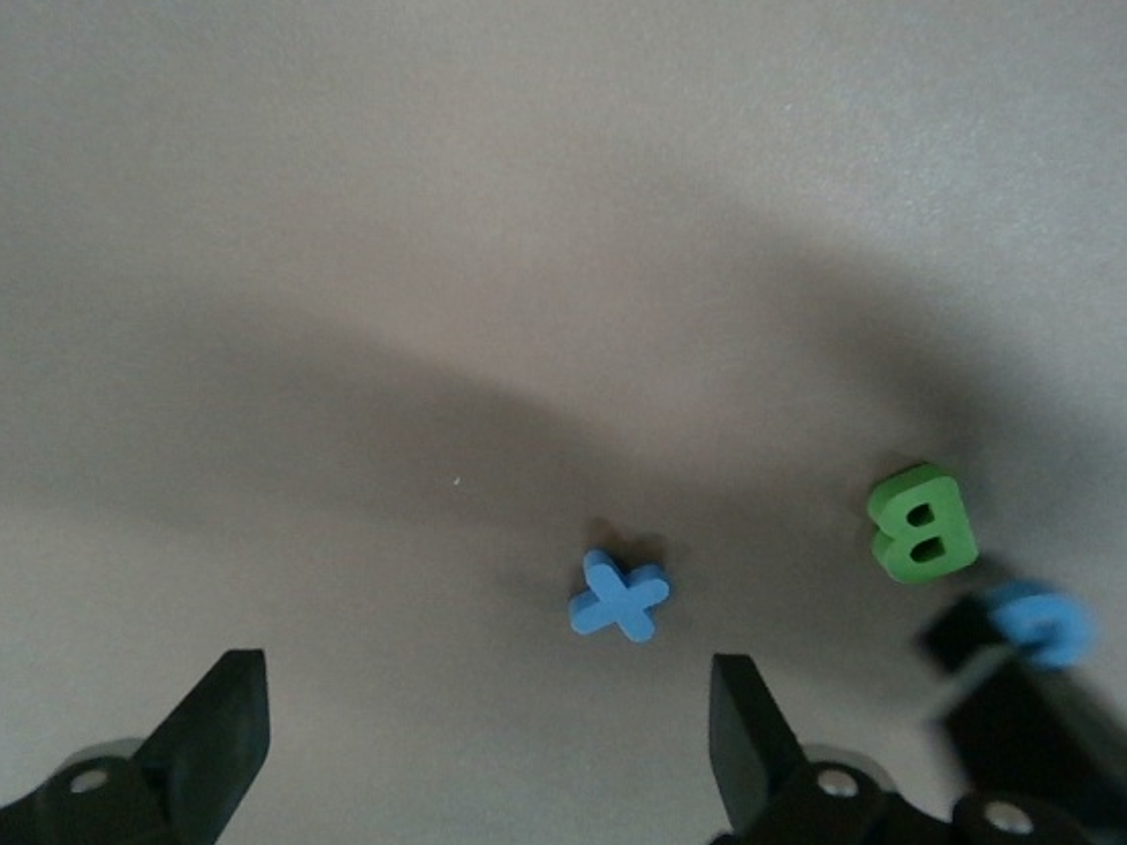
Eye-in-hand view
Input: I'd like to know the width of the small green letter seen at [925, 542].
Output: It's about 0.024 m across.
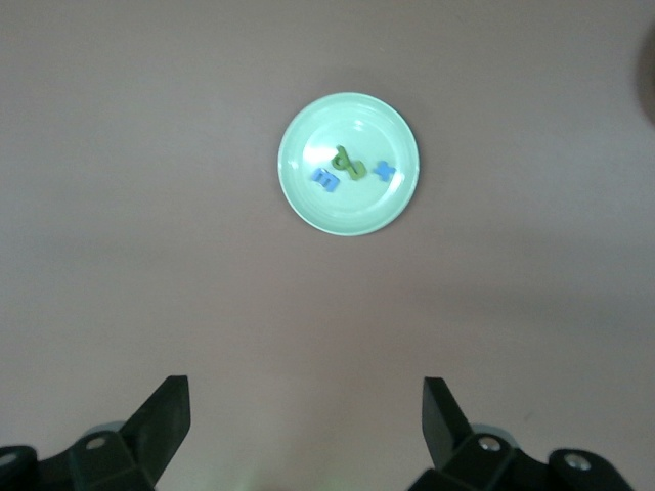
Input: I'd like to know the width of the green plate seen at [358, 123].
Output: It's about 0.199 m across.
